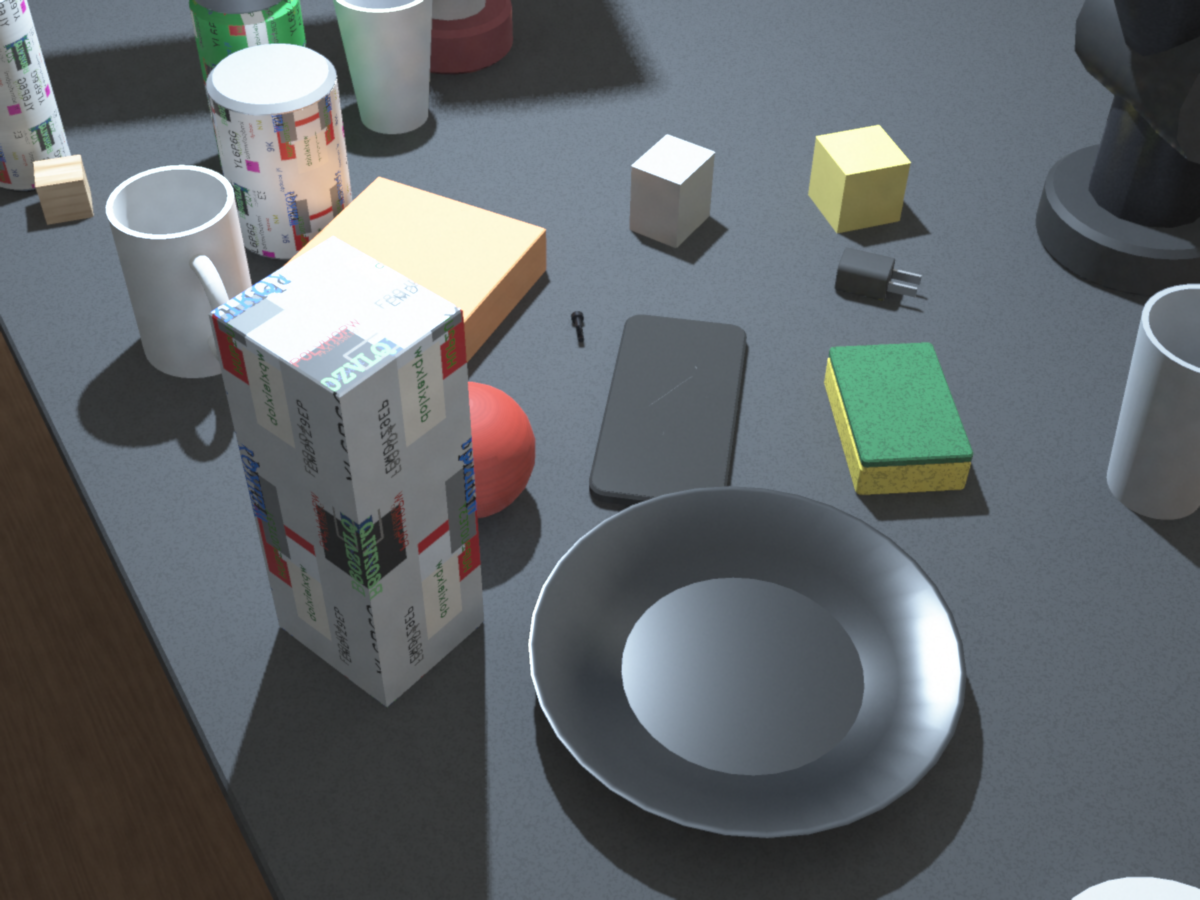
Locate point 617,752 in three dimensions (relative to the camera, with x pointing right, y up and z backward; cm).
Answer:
(0.8, -13.1, -63.3)

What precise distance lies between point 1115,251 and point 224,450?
1.726 ft

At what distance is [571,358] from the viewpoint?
2.745ft

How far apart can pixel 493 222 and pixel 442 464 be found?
0.306m

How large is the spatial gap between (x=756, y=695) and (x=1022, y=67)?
611 millimetres

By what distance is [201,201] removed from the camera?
81.1 centimetres

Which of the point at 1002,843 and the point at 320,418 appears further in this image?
the point at 1002,843

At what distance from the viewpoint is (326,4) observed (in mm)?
1123

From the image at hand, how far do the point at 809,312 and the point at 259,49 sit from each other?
36.0 centimetres

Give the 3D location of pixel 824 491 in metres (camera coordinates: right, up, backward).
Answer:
(0.117, -0.022, -0.765)

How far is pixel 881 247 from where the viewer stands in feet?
3.001

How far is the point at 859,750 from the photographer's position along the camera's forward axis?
2.109 feet

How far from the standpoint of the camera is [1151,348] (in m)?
0.691

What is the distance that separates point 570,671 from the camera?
2.171 feet

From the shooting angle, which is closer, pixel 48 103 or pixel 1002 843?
pixel 1002 843

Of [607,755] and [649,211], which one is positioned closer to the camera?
[607,755]

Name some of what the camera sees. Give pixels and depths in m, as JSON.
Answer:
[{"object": "plate", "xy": [747, 661], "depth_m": 0.681}, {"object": "phone", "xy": [669, 409], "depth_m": 0.796}]

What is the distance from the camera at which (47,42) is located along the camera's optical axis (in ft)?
3.534
